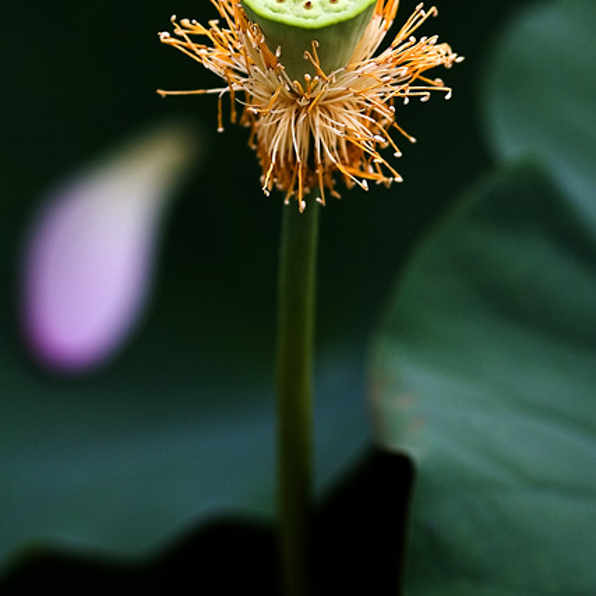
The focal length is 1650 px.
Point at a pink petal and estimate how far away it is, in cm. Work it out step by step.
Location: (99, 250)
Edges: (43, 364), (161, 127)
Span in pixels = sqrt((161 - 43)^2 + (364 - 127)^2) = 265 px
Real span: about 8.5 cm
Depth = focal length * real span / span in pixels = 1650 * 8.5 / 265 = 52.9 cm
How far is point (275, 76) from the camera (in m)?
0.310
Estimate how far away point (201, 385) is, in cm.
50.8
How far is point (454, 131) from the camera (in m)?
0.534
